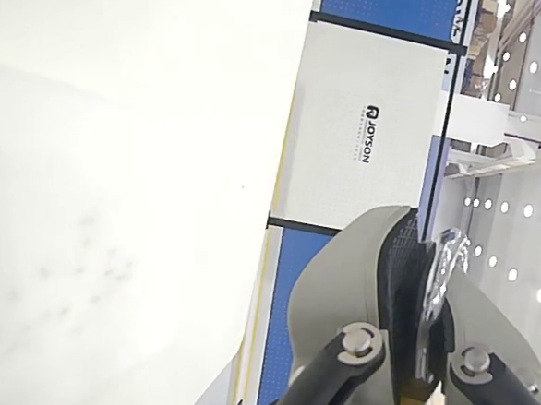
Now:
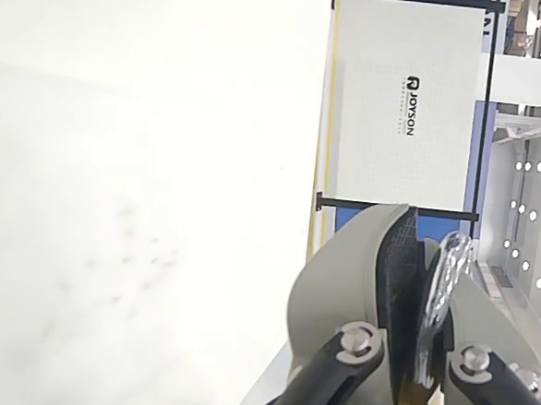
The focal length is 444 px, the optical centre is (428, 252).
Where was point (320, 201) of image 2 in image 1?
[269, 220]
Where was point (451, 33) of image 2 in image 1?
[413, 69]
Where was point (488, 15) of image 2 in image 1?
[450, 55]
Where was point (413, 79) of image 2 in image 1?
[372, 109]
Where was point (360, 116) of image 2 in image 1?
[317, 139]
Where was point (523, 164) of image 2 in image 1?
[472, 200]
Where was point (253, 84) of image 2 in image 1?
[225, 101]
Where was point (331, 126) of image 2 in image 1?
[286, 146]
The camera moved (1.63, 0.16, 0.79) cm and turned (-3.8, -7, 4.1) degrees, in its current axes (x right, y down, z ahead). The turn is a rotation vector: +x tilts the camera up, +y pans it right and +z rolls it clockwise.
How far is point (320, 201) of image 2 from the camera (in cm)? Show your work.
Match in image 1: (269, 220)
Lens distortion: small
Without the rotation = (269, 220) rotated by (3.8, 7, -4.1) degrees = (324, 201)
Shift in x = 324 − 320 = 4 px, too small to triangulate
Depth by eye ≈ 333.8 cm
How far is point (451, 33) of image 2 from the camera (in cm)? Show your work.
Match in image 1: (413, 69)
Lens distortion: small
Without the rotation = (413, 69) rotated by (3.8, 7, -4.1) degrees = (453, 33)
Shift in x = 453 − 451 = 2 px, too small to triangulate
Depth by eye ≈ 301.2 cm
